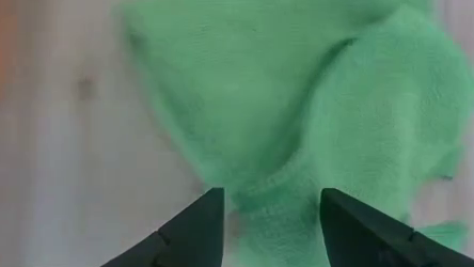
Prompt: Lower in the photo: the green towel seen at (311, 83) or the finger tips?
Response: In the photo, the finger tips appear lower than the green towel seen at (311, 83).

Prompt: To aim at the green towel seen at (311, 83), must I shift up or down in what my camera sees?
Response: Direction: up.

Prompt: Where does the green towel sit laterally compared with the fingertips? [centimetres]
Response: Just about 2.2 centimetres to the right.

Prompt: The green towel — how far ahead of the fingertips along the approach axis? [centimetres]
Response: The green towel: 6.5 centimetres.

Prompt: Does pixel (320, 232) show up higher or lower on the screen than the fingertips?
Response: Pixel (320, 232) is lower in the picture.

